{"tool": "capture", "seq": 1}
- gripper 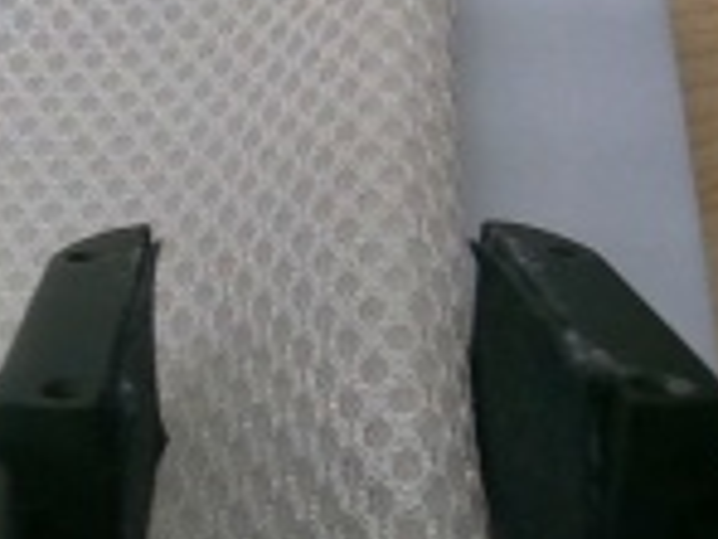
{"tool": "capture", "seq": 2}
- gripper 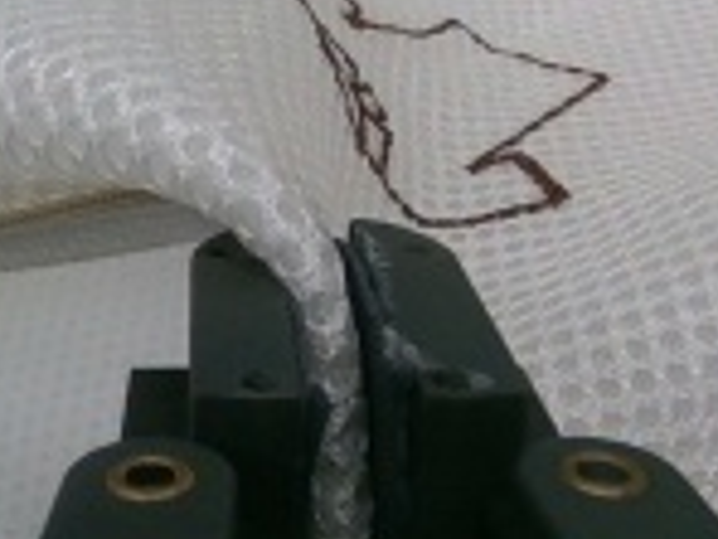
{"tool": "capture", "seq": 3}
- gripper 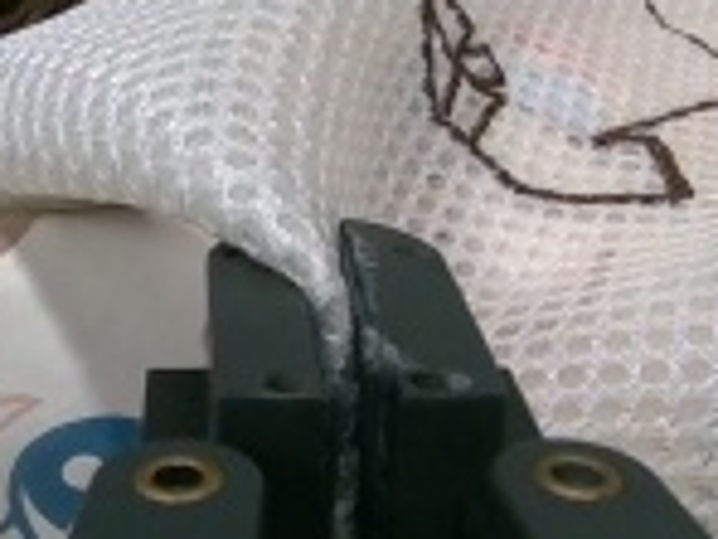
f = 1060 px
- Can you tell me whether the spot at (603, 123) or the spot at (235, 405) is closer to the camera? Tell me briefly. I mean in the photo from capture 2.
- the spot at (235, 405)
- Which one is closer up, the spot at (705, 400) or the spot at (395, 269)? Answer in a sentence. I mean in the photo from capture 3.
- The nearer one is the spot at (395, 269).
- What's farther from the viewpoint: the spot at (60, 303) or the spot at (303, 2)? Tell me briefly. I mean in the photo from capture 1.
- The spot at (303, 2), I'd say.
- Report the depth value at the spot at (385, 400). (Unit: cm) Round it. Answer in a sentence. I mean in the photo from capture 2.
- The camera is 8 cm from the spot at (385, 400).
